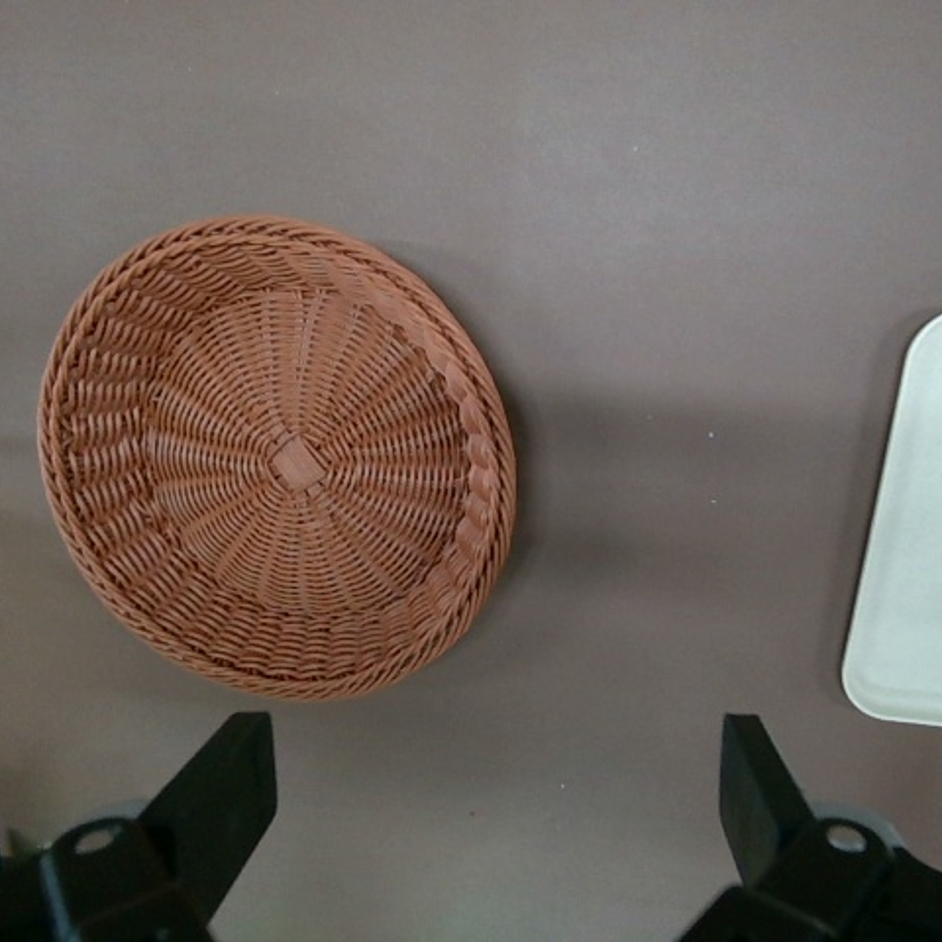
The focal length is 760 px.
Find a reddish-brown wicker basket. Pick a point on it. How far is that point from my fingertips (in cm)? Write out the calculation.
Where the fingertips would meet: pixel (504, 725), depth: about 16.3 cm
Reddish-brown wicker basket: pixel (277, 466), depth: about 49.0 cm
Forward = object depth - fingertip depth = 49.0 - 16.3 = 32.7 cm
Right of the fingertips: about -17.0 cm
Down from the fingertips: about -6.2 cm
Distance = sqrt(forward^2 + right^2 + down^2) = sqrt(32.7^2 + (-17.0)^2 + (-6.2)^2) = 37.4 cm
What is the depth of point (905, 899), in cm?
9.8
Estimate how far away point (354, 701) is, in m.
0.549
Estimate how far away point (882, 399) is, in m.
0.456
